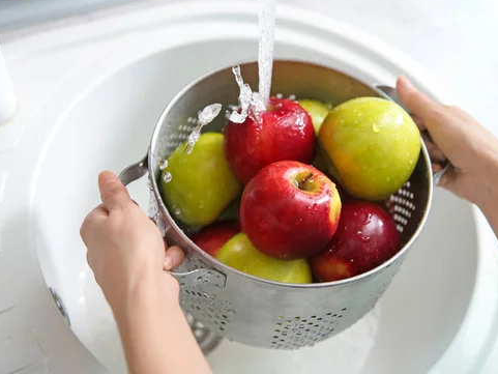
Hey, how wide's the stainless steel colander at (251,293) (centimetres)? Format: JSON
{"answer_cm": 21.6}
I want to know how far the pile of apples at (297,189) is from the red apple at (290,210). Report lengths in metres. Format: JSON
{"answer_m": 0.019}
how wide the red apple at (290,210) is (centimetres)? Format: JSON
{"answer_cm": 7.4}
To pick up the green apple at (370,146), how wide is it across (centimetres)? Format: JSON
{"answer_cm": 8.0}
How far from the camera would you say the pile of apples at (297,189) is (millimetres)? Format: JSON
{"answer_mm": 635}
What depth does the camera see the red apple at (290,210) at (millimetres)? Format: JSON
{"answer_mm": 626}
